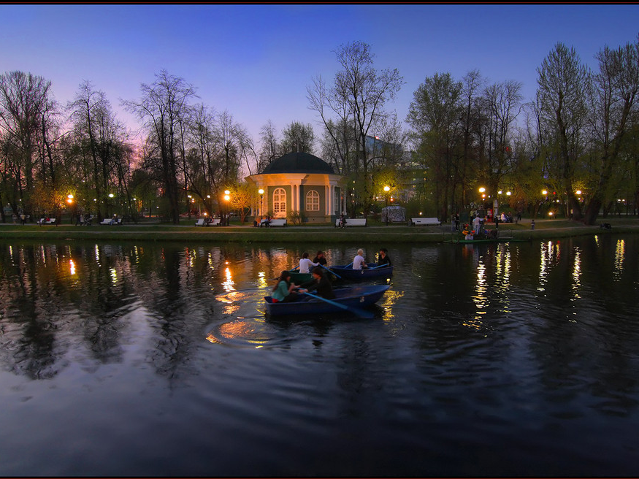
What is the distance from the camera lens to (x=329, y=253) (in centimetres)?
2956

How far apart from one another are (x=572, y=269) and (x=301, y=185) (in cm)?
3048

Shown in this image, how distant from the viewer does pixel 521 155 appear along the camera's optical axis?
4968 centimetres

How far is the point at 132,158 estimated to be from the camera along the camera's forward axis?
65.0 m

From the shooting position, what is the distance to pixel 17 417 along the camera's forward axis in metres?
7.33

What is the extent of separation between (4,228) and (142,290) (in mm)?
42304

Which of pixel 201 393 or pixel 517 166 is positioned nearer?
pixel 201 393

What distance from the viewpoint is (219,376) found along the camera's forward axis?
28.8 feet

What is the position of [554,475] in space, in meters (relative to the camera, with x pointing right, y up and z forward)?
(3.00, -3.01, 5.60)

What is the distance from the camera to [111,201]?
5617cm

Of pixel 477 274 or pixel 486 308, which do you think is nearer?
pixel 486 308

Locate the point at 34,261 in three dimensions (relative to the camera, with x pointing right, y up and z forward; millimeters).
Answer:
(-17233, -1347, 26728)

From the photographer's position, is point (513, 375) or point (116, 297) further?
point (116, 297)

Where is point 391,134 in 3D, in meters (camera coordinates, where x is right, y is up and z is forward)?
(8.10, 11.85, 49.88)

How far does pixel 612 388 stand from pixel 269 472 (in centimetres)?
638

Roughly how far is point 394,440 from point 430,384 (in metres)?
2.07

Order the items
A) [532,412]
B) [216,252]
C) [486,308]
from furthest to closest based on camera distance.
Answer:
1. [216,252]
2. [486,308]
3. [532,412]

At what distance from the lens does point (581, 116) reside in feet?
143

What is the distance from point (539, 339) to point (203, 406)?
7975 millimetres

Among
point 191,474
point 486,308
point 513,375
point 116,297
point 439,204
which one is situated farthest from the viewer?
point 439,204

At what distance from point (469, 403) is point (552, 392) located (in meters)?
1.66

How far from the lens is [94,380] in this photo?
28.6 feet

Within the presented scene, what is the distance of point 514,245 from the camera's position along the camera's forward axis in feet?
107
